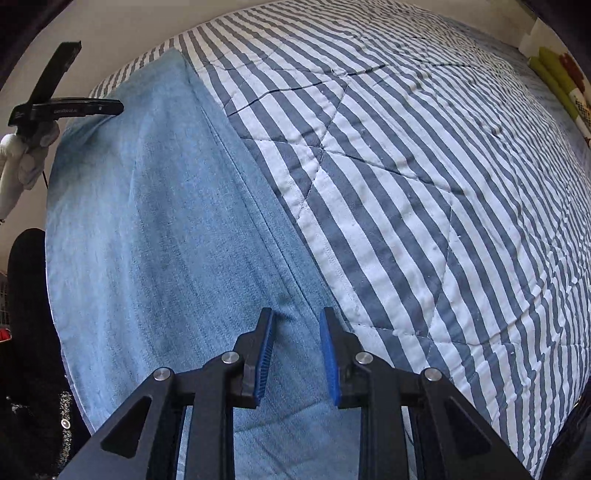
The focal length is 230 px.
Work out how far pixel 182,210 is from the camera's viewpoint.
That's 146 millimetres.
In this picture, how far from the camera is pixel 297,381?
I'd estimate 121 millimetres.
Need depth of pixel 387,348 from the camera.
The camera is 123 millimetres from pixel 387,348.
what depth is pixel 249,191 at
Close to 148 millimetres.
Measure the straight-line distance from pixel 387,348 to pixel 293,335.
~58 millimetres
